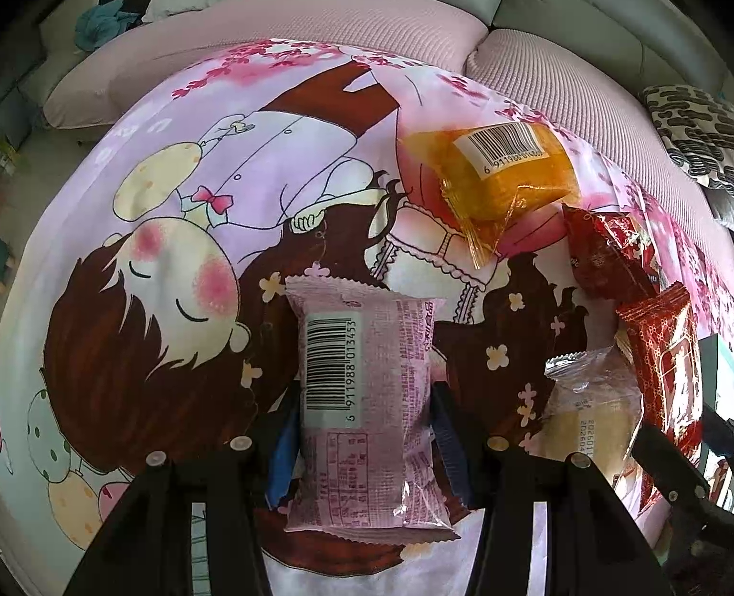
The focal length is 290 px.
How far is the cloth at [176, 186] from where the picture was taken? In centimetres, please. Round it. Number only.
14
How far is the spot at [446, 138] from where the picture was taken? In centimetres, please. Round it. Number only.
13
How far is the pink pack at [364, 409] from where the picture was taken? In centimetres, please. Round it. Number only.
9
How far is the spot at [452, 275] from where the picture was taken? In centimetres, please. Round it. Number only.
14
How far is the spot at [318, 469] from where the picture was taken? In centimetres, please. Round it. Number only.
8
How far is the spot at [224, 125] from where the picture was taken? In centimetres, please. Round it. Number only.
16
